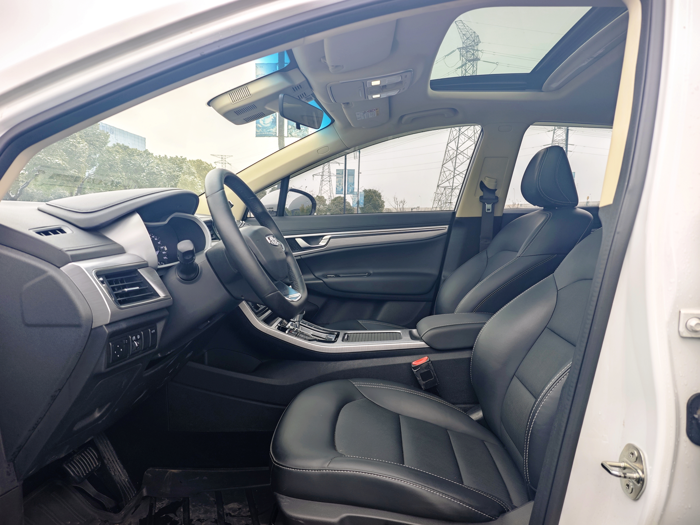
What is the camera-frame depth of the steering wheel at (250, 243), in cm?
101.9
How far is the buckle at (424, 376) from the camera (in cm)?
129.8
